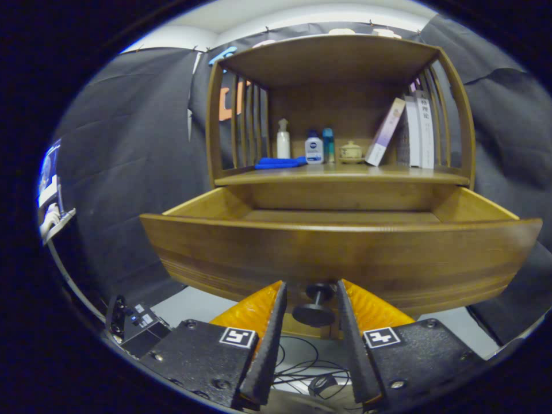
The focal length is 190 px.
**how far point column 295, row 146 from point column 188, row 208
Use metres. Round it.**
approx 0.49 metres

**Which has more distance from the camera: point column 188, row 208 or point column 357, row 240?**
The farther one is point column 188, row 208.

**Tell me the distance from the viewpoint to point column 420, row 87. Use metres. Round it.**
Estimated at 0.29 metres.

**Using depth, how far is point column 420, row 87 from point column 357, row 156 in metres? Round it.**
That's roughly 0.35 metres.

**How far is point column 445, row 189 from where the picture was taken in metres? Round it.**
The camera is 0.26 metres from point column 445, row 189.

